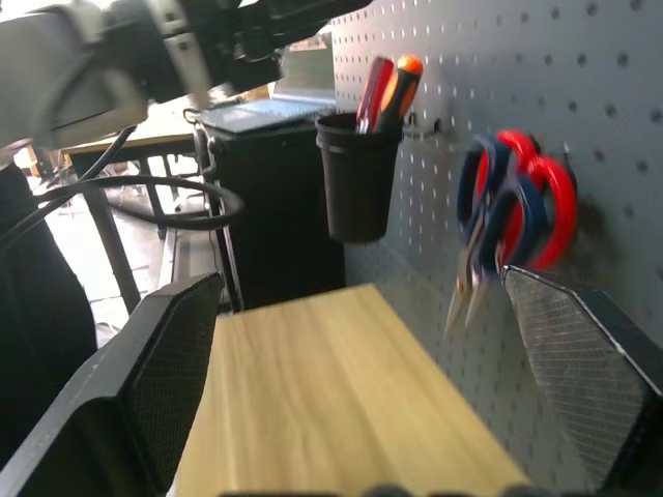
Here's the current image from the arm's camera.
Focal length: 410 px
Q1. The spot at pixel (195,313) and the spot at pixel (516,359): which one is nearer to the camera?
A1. the spot at pixel (195,313)

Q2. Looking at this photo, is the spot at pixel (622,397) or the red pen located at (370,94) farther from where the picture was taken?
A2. the red pen located at (370,94)

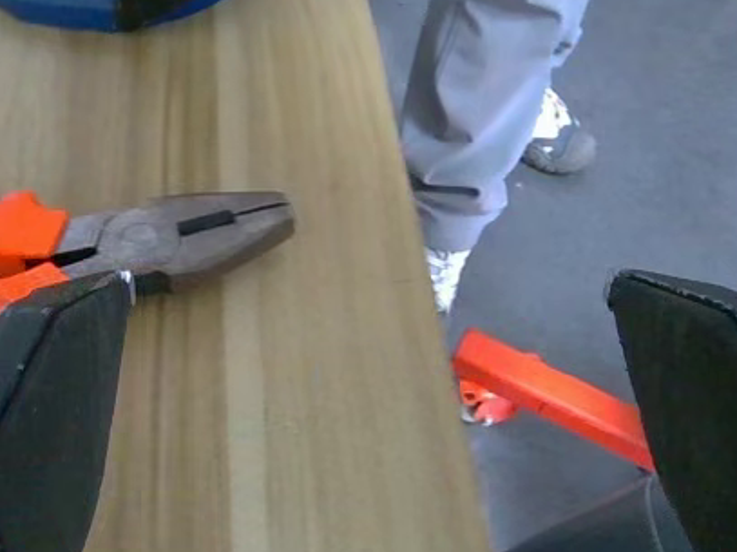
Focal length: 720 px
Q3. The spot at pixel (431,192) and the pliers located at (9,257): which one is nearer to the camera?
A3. the pliers located at (9,257)

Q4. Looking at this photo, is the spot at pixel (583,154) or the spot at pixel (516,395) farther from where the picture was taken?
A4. the spot at pixel (583,154)

